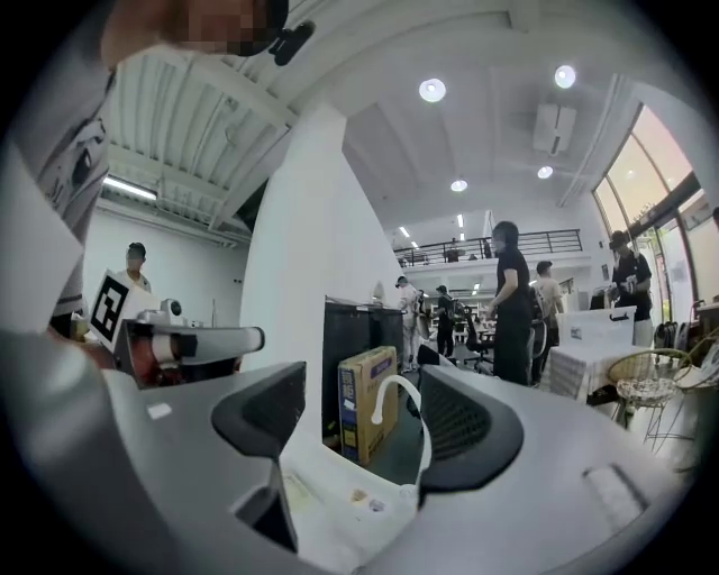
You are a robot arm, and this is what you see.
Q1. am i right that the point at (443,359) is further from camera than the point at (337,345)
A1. No

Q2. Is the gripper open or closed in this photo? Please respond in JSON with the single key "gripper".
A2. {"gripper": "open"}

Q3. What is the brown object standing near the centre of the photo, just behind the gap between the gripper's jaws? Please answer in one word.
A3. Box

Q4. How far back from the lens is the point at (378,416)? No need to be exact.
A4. Approx. 39cm

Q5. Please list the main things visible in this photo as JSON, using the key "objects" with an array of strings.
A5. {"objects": ["gripper jaws", "people", "cardboard box", "curved white tube", "black-and-white square marker", "ceiling lights", "windows", "balcony railing", "chairs", "table"]}

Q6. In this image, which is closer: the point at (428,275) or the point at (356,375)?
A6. The point at (356,375)

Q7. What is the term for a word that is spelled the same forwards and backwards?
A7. A palindrome

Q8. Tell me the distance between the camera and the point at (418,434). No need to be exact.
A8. Approx. 102cm

